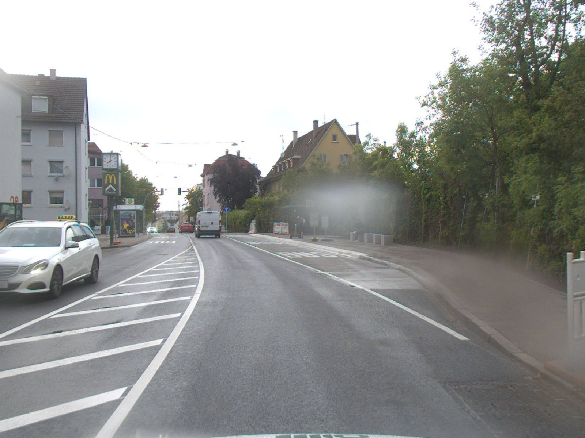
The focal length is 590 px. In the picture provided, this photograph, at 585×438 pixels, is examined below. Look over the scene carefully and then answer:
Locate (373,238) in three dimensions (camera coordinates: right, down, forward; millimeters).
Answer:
(4644, 1088, 34045)

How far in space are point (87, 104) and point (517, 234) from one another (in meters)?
52.8

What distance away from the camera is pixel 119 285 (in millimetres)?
13939

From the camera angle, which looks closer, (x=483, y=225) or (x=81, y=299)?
(x=81, y=299)

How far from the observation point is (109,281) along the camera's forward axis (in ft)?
49.1

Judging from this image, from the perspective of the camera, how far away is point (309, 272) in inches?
676

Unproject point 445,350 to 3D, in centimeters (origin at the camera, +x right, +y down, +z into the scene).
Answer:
(180, 148, 695)

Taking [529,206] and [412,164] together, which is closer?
[529,206]

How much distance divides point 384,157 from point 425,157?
7599mm

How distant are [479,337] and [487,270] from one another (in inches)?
331

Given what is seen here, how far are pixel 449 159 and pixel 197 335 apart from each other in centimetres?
1737

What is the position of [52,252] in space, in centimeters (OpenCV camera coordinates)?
(-498, 67, 1226)

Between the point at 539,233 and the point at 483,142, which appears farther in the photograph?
the point at 483,142

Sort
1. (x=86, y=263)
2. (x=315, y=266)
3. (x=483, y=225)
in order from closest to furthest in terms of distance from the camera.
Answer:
(x=86, y=263), (x=315, y=266), (x=483, y=225)

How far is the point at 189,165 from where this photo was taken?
60907mm

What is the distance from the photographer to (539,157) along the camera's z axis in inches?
500

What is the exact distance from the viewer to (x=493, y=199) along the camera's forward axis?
18.8 meters

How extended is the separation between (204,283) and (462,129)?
12.6m

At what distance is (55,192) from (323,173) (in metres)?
25.1

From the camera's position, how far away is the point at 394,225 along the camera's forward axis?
34.1m

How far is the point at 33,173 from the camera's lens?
5260 centimetres

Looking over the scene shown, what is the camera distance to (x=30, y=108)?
5291 cm

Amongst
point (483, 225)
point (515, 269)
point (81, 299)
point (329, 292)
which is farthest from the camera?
point (483, 225)
